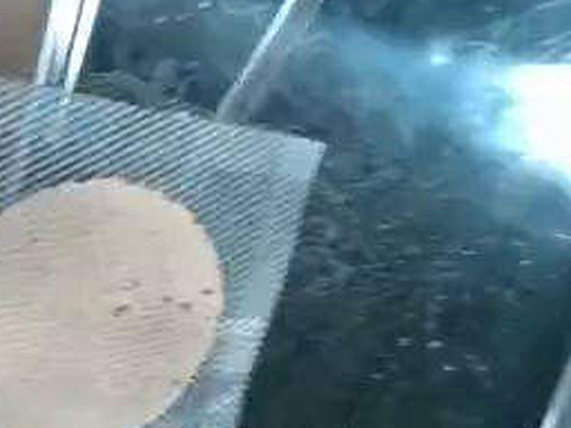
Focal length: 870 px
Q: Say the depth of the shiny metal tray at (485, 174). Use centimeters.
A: The camera is 27.7 centimeters from the shiny metal tray at (485, 174).
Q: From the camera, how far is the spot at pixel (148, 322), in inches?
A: It's about 9.7 inches away.
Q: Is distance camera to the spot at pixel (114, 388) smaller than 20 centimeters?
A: no
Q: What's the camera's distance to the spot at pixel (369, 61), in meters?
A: Depth: 0.255 meters.
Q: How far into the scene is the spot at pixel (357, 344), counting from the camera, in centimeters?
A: It's 28.2 centimeters away.
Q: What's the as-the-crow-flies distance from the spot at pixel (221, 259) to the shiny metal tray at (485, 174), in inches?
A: Roughly 3.4 inches in a straight line.
